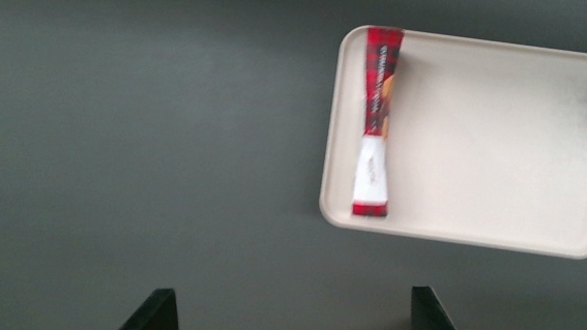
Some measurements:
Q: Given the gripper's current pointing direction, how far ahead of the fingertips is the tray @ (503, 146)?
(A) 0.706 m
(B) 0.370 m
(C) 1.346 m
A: (B) 0.370 m
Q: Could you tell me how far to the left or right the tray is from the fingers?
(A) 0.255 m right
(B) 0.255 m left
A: (A) 0.255 m right
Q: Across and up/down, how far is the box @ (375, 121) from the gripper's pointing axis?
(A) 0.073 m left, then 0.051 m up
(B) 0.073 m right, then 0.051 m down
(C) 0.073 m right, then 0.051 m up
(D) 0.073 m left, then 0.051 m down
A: (C) 0.073 m right, then 0.051 m up
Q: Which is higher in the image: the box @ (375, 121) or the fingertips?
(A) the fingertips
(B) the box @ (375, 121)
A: (B) the box @ (375, 121)
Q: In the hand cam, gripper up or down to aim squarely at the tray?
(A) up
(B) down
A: (A) up
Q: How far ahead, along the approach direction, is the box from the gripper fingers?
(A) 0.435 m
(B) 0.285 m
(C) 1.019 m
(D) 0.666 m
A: (B) 0.285 m
